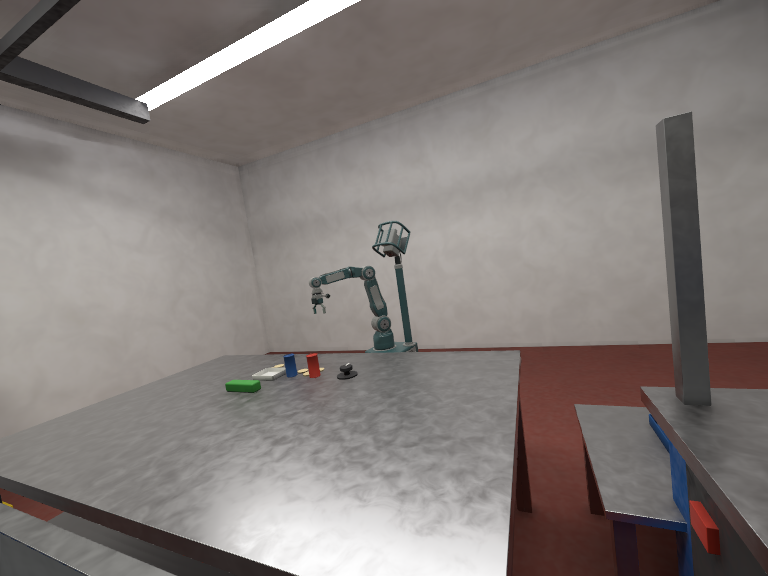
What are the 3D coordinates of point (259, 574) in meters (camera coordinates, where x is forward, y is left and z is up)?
(0.660, 0.252, -0.581)

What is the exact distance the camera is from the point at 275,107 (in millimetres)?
4204

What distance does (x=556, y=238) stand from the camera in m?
4.19

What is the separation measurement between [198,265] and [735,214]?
274.70 inches

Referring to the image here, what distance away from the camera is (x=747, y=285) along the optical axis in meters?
3.53

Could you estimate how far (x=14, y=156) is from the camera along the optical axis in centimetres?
343.1

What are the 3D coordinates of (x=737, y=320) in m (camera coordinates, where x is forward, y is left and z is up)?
(3.595, -3.904, -0.359)

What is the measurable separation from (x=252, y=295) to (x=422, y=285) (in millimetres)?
3303

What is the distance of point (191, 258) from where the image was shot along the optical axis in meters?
5.12

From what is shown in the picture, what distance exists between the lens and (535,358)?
400.8 cm

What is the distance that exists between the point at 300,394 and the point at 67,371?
3.81 m

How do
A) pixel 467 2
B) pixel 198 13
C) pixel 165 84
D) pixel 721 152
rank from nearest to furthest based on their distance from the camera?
pixel 198 13, pixel 467 2, pixel 165 84, pixel 721 152

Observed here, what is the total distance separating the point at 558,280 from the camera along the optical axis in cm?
424.5

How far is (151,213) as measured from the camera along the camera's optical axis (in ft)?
15.22

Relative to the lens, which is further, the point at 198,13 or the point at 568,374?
the point at 568,374

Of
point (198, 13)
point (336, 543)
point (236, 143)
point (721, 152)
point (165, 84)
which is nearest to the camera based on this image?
point (336, 543)

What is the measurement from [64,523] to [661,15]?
20.682 ft

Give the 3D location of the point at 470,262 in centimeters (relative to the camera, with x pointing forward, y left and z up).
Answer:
(466.3, -123.9, 36.5)

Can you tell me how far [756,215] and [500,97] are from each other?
3068 mm

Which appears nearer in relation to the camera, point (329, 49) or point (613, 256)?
point (329, 49)

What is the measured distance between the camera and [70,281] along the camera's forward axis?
3.75 m

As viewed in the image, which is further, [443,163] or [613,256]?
[443,163]

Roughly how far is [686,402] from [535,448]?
1564 millimetres
